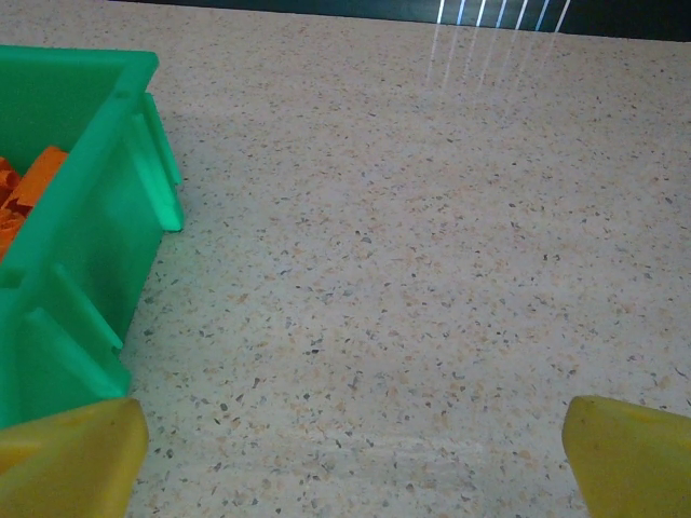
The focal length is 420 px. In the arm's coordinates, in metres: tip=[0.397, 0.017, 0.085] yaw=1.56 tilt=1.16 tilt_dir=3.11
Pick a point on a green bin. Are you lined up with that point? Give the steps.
Green bin: pixel (76, 267)
Where the gripper would land if lowered straight down: (342, 495)
Gap right in the image ≈ -0.091 m
Gap up in the image ≈ 0.055 m
Image right, in the arm's axes = (cos(yaw), sin(yaw)) = (cos(1.56), sin(1.56)) = (0.011, 1.000)
Image up, in the arm's axes = (-sin(yaw), cos(yaw)) = (-1.000, 0.011)
Move = gap right · image right + gap up · image up = -0.091 · (0.011, 1.000) + 0.055 · (-1.000, 0.011) = (-0.056, -0.090) m
Goal = tip + move = (0.397, 0.017) + (-0.056, -0.090) = (0.341, -0.073) m
Distance to move = √((-0.056)² + (-0.090)²) = 0.106 m
Lined up (within 0.02 m)? 0.106 ≥ 0.02, so no
